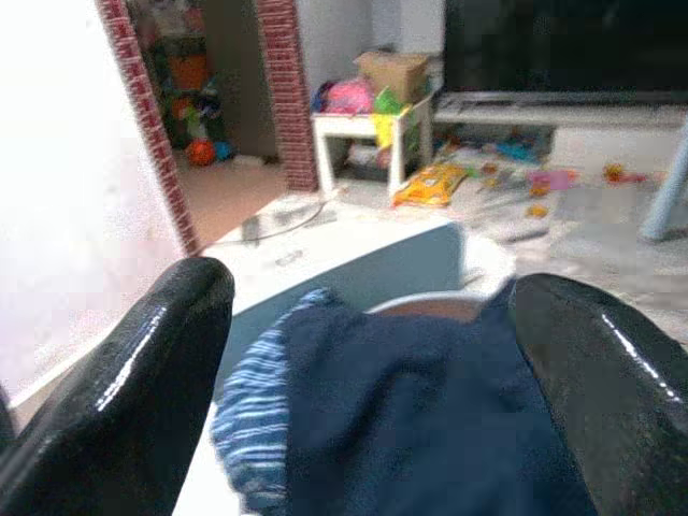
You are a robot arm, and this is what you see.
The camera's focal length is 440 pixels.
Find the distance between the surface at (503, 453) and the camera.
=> 240 millimeters.
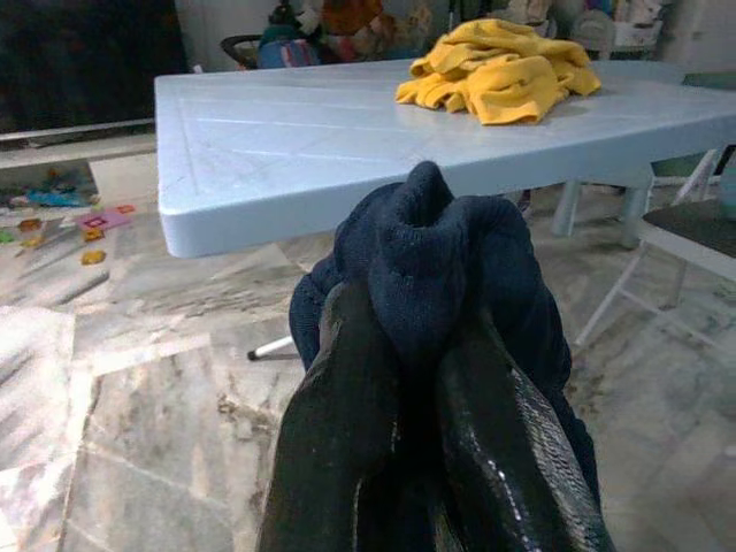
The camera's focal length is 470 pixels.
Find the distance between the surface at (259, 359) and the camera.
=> 1234 millimeters.
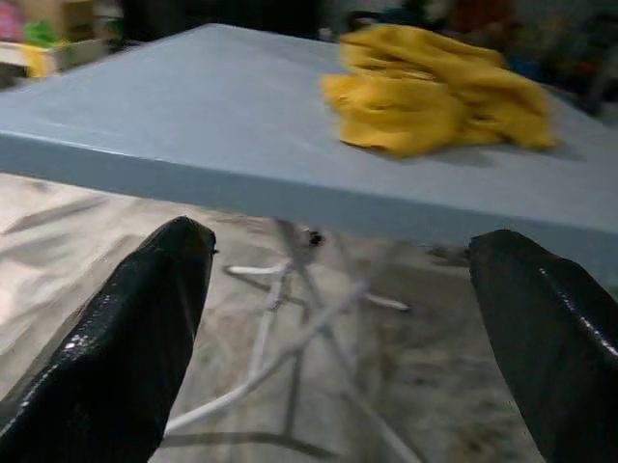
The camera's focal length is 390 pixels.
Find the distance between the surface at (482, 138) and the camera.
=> 457 millimeters.
